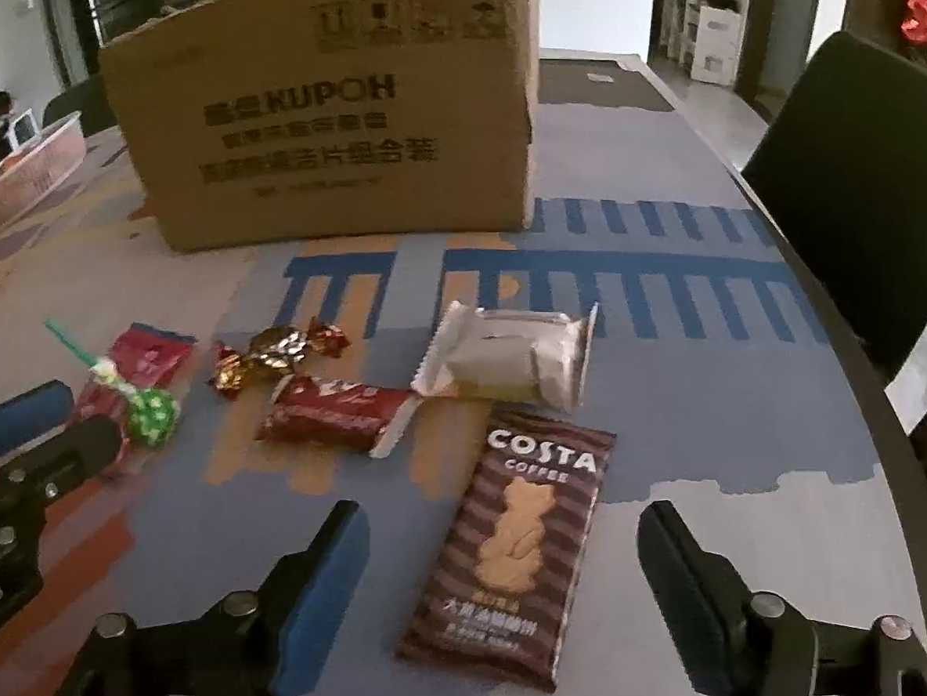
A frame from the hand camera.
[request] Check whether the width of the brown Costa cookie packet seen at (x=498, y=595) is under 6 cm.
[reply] yep
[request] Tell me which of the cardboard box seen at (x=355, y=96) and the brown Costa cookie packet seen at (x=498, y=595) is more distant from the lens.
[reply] cardboard box
